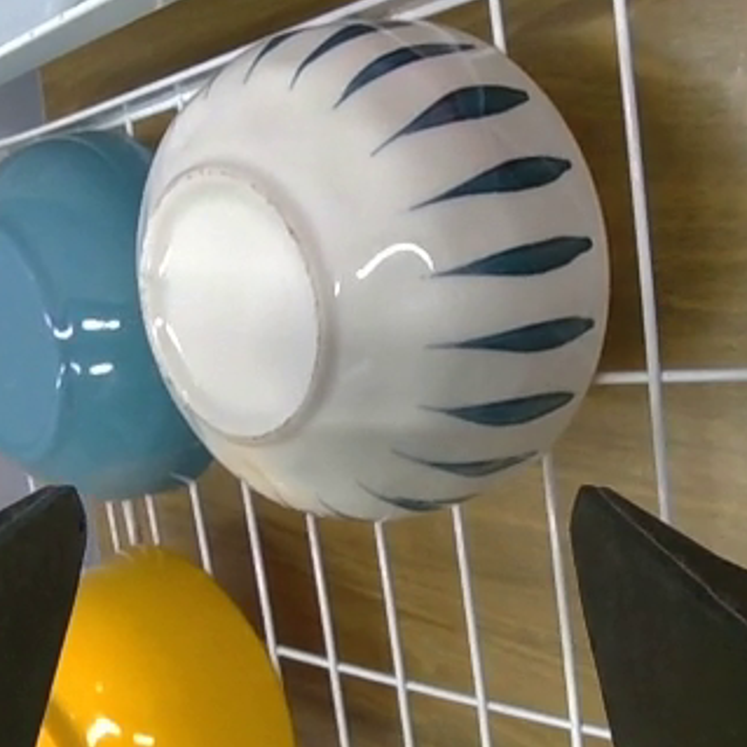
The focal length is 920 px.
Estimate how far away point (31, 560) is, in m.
0.128
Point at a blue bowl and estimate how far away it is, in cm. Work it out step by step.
Pixel: (55, 347)
Opposite edges: (25, 149), (94, 496)
Apparent size = √((94 − 25)² + (496 − 149)²) = 354 px
Actual size ≈ 10.3 cm
Distance = focal length × actual size ÷ apparent size = 920 × 10.3 ÷ 354 = 26.8 cm
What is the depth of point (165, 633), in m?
0.279
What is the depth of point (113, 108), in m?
0.263
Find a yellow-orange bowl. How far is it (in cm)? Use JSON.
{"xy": [162, 724], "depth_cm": 26.6}
